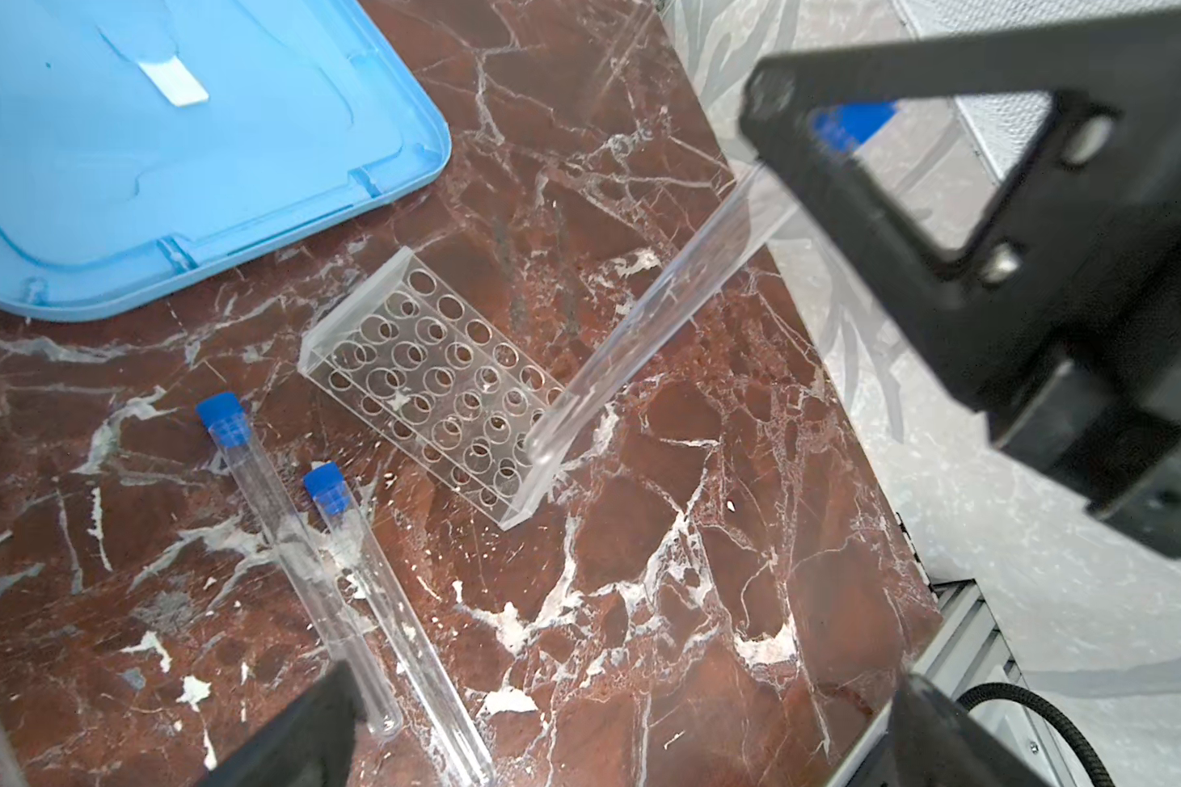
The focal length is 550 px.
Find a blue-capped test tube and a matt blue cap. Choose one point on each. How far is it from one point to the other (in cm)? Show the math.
Blue-capped test tube: at (308, 566), depth ≈ 24.9 cm
Matt blue cap: at (221, 410), depth ≈ 24.5 cm
Gap in the image plane ≈ 7.6 cm
Depth gap = 24.9 − 24.5 = 0.4 cm
Total distance = √(gap in the image plane² + depth gap²) = √(7.6² + 0.4²) = 7.6 cm
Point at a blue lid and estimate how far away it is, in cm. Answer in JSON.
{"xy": [135, 98], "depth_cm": 27.2}
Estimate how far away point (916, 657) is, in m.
0.464
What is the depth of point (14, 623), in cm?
19.5
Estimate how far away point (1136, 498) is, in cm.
8.4
